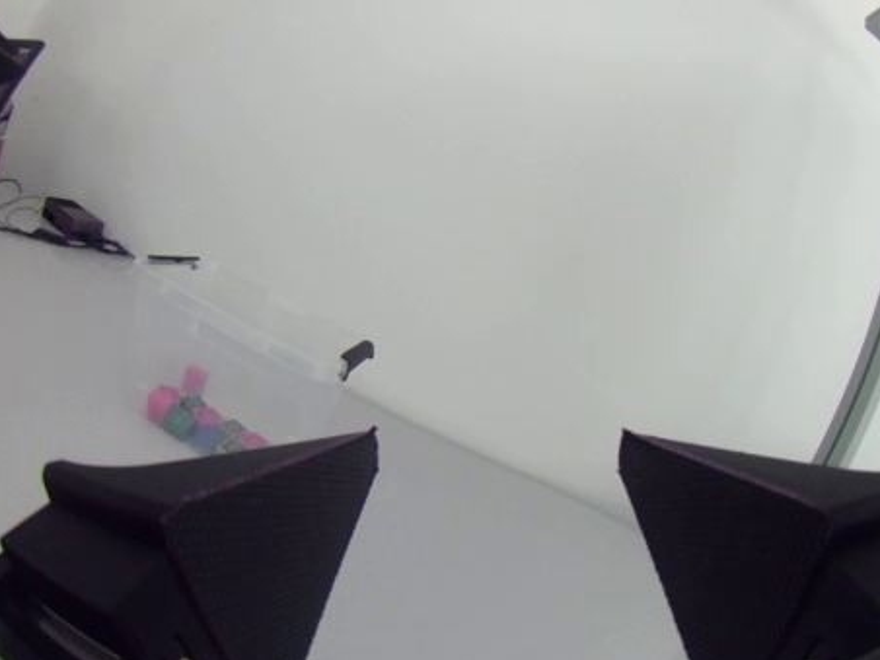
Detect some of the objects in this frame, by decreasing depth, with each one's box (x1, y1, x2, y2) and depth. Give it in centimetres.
1. teal cube: [162, 405, 197, 442]; 39.5 cm
2. pink cube: [146, 385, 181, 426]; 38.6 cm
3. pink cube: [183, 364, 208, 395]; 37.8 cm
4. clear plastic bin: [130, 263, 372, 444]; 37.3 cm

